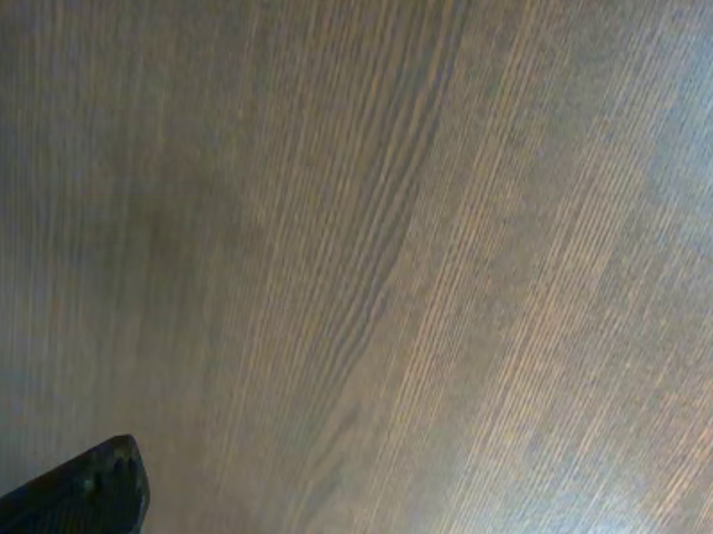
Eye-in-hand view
(1) Looking at this photo, is point (401, 427) farther from the camera than point (504, 241)? Write 1 for yes and 0 for no.
Solution: 1
(2) What's the camera's distance to point (413, 358), in m? Round it. Leave out the unit.
Solution: 0.32
(3) What depth would a depth sensor at the camera report for point (47, 216), in m? Round it. Leave out the unit.
Solution: 0.34
(4) In this picture, how far from the camera is point (581, 54), in m? Round it. Leave out the unit.
Solution: 0.25
(5) Could you estimate how far point (506, 63) is from the camera, in m? Round it. Leave out the unit.
Solution: 0.26
(6) Tell me the distance from the camera to point (656, 161). Use m. Round it. Leave out the unit.
Solution: 0.26
(7) distance point (413, 358) and point (581, 54)
Use m. Round it. Leave out the unit.
Solution: 0.18
